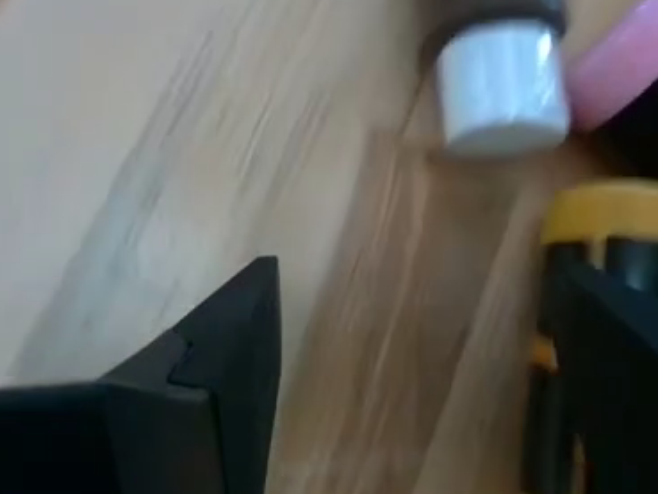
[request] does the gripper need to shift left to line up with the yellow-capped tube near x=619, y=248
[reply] No
